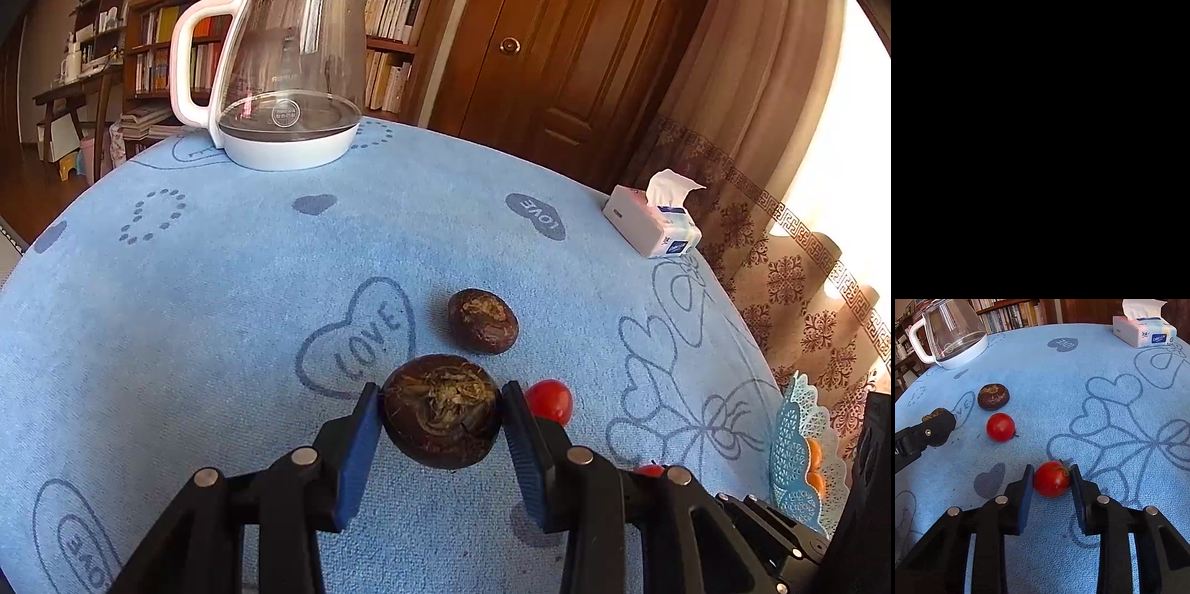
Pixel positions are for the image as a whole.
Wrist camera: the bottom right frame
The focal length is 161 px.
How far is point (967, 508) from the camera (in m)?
0.12
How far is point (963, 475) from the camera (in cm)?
14.3
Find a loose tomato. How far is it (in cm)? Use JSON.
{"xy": [1000, 427], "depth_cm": 14.6}
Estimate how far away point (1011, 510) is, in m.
0.07
